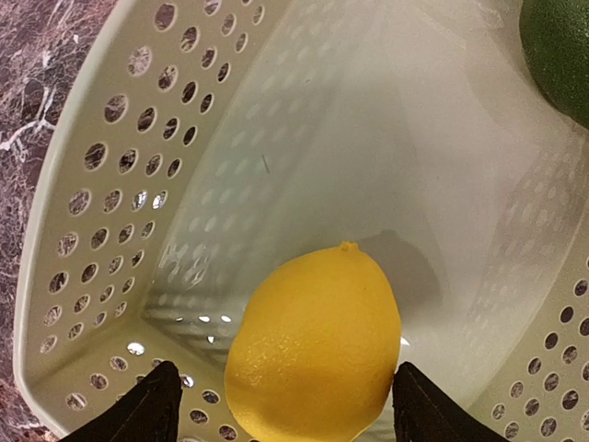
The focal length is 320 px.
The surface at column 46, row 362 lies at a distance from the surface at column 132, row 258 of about 0.058 metres.
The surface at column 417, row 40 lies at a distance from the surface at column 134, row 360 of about 0.203 metres.
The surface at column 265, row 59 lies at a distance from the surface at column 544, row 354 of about 0.196 metres.
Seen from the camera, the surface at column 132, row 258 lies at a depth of 0.124 metres.
